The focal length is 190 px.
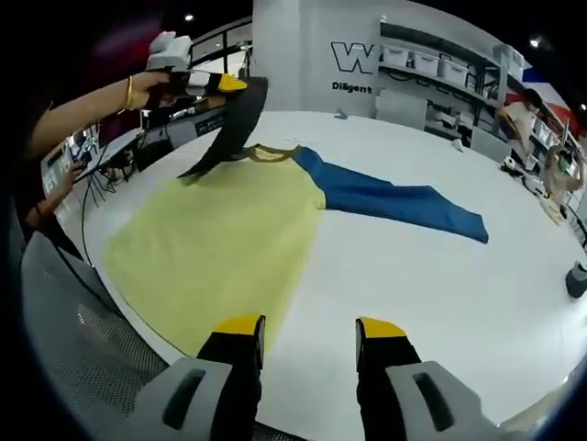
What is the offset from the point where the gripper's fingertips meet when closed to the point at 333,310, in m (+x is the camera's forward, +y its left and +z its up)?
(0.047, -0.020, -0.025)

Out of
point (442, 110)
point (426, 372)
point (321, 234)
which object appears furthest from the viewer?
point (442, 110)

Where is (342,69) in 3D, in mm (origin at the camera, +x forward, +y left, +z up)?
(1834, -533, 2025)

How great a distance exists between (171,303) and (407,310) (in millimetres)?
257

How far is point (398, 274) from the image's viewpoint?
0.201 meters

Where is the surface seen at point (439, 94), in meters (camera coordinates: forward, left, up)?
(1.437, -1.648, 1.583)

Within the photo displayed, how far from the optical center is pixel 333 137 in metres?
0.580

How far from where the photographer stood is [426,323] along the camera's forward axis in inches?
5.98

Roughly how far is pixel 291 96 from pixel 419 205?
8.983ft

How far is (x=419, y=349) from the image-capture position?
13.3 cm

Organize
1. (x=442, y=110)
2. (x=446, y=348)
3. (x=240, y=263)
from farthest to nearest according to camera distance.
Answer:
(x=442, y=110) → (x=240, y=263) → (x=446, y=348)

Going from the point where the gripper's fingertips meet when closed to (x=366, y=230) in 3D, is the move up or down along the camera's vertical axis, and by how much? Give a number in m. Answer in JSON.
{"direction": "up", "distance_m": 0.052}

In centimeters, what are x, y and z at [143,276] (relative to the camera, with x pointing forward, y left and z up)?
(19.5, 21.5, -6.6)

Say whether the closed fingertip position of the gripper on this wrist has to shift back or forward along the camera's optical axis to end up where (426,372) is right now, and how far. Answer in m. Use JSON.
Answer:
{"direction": "back", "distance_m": 0.083}

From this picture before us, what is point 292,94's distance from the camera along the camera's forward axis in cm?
228.2

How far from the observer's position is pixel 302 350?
0.481 ft

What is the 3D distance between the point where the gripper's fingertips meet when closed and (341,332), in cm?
5.7

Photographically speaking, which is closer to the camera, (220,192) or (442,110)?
(220,192)

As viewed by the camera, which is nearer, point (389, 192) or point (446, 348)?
point (446, 348)

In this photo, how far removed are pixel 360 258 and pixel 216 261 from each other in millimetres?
173

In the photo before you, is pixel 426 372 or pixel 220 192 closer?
pixel 426 372

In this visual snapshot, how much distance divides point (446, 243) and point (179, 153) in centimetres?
79.4

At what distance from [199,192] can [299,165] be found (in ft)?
0.688

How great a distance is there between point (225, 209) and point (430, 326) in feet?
1.056

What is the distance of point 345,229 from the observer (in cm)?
26.0

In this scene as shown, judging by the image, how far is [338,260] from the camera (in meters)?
0.221

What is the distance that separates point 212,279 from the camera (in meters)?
0.198
